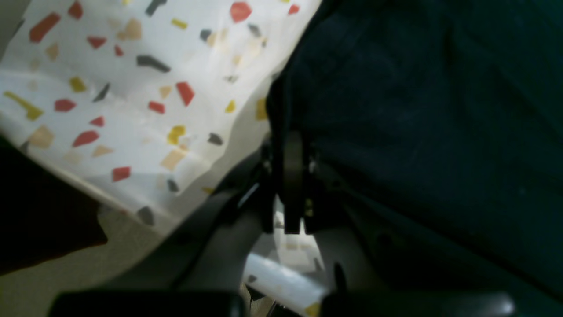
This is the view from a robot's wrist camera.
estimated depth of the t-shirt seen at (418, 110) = 14.6 cm
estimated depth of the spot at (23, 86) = 12.6 cm
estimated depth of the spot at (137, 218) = 12.4 cm
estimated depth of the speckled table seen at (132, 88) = 13.9 cm
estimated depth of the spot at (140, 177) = 13.0 cm
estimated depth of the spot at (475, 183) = 14.4 cm
